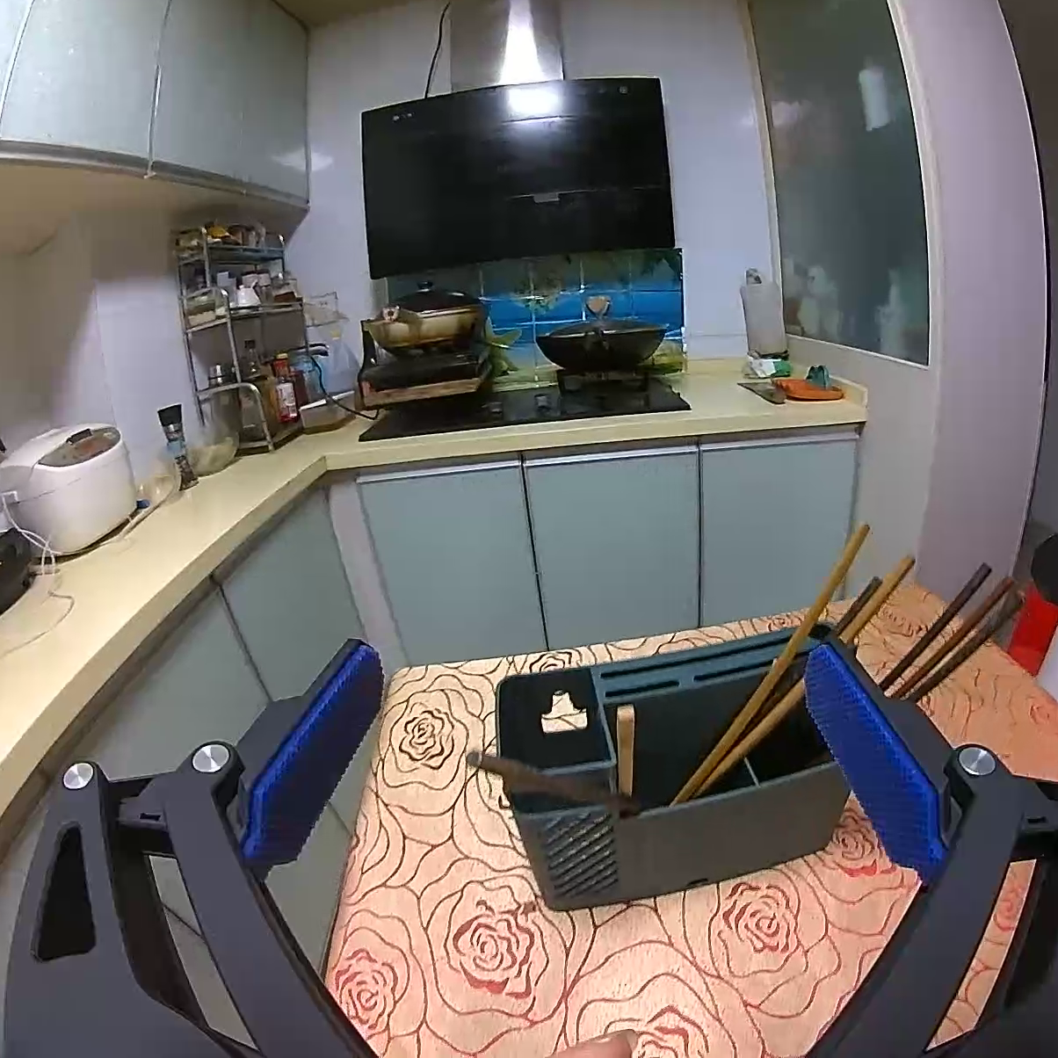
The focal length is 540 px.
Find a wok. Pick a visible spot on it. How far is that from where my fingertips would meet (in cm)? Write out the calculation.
Where the fingertips would meet: pixel (588, 640), depth ~ 13.1 cm
Wok: pixel (601, 343), depth ~ 115.5 cm
Forward = object depth - fingertip depth = 115.5 - 13.1 = 102.4 cm
Right of the fingertips ~ 2.7 cm
Down from the fingertips ~ -37.6 cm
Straight-line distance = sqrt(forward**2 + right**2 + down**2) = sqrt(102.4**2 + 2.7**2 + (-37.6)**2) = 109.1 cm
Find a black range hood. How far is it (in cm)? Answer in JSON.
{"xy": [516, 180], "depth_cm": 126.7}
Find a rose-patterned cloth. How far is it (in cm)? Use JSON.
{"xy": [459, 927], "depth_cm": 27.5}
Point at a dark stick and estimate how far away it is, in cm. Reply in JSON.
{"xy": [555, 782], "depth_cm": 20.8}
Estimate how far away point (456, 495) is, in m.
1.12
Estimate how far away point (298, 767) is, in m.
0.07
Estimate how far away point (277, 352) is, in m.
1.35
